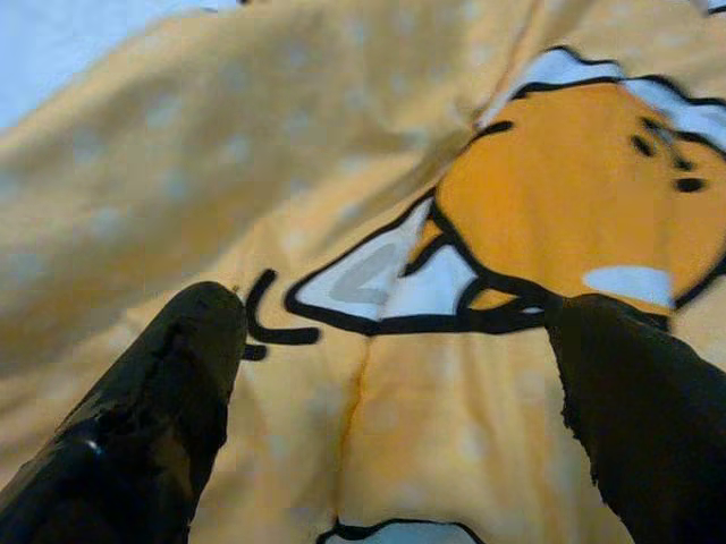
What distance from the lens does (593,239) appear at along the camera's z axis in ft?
0.53

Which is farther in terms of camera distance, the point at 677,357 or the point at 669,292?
the point at 669,292

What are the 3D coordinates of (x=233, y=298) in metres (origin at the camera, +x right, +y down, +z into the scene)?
(-0.028, 0.007, 0.101)

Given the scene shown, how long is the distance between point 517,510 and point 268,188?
0.15m

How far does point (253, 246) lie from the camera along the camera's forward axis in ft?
0.64

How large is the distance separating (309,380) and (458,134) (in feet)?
0.45

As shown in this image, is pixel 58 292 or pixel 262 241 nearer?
pixel 58 292

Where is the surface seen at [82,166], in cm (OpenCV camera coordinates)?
(-9.2, -3.4, 15.0)

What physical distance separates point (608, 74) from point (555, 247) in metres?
0.11

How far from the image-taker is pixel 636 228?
16.6 centimetres

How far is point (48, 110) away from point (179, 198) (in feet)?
0.16

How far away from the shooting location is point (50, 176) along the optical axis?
145 millimetres

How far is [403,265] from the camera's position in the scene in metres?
0.18

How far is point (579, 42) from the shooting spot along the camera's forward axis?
22.8 cm

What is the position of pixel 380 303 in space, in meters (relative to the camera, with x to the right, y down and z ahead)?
(0.007, 0.013, 0.171)

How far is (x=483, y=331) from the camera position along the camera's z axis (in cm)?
14.8

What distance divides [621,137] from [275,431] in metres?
0.18

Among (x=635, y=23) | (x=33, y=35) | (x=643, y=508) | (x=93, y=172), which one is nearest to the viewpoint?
(x=643, y=508)

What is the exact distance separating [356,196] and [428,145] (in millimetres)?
43

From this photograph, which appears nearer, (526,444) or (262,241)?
(526,444)

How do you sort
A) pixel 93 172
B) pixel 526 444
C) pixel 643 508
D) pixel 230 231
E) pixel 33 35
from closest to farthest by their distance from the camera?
pixel 643 508 → pixel 526 444 → pixel 93 172 → pixel 230 231 → pixel 33 35

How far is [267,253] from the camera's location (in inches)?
7.59

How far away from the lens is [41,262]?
5.74 inches
